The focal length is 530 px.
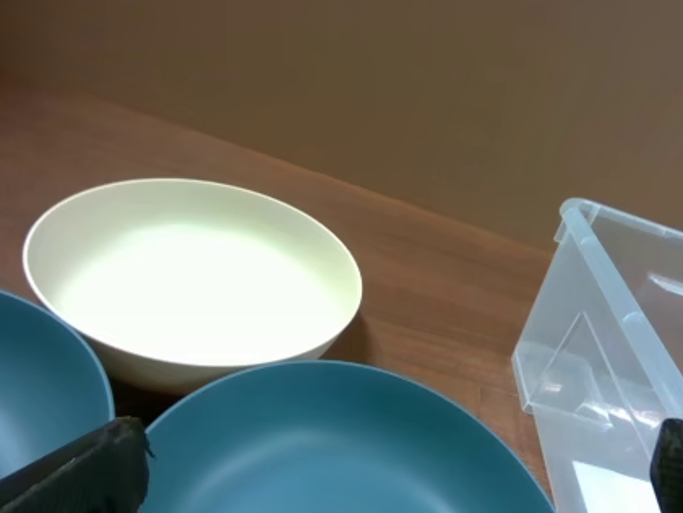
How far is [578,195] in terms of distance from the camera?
0.575 meters

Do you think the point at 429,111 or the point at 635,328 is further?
the point at 429,111

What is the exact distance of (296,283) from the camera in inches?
16.68

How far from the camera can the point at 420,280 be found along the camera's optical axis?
0.487 meters

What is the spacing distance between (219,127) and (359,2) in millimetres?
215

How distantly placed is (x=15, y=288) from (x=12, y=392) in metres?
0.101

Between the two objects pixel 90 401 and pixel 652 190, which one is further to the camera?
pixel 652 190

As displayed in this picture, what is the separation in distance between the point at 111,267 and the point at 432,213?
1.181 ft

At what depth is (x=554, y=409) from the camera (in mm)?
367

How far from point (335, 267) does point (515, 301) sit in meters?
0.201

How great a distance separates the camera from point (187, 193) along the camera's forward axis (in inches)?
16.54

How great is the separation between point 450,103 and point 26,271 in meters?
0.423

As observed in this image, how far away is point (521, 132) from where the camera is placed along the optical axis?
0.556 metres

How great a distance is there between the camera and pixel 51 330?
26.6 centimetres

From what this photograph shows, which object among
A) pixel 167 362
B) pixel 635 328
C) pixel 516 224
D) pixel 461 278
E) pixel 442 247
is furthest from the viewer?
pixel 516 224

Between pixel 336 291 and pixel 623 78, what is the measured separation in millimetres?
373

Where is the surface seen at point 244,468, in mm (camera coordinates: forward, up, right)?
(270, -106, -48)

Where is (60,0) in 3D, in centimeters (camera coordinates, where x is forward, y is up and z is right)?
(59.8, 27.4, -29.8)

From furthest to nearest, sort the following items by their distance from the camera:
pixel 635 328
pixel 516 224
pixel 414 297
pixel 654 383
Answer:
1. pixel 516 224
2. pixel 414 297
3. pixel 635 328
4. pixel 654 383

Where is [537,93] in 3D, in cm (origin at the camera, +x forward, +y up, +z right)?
(53.1, 17.1, 20.6)

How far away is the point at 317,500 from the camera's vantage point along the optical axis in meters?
0.273

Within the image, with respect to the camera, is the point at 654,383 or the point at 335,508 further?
the point at 335,508

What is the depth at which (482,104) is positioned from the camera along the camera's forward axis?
1.805ft
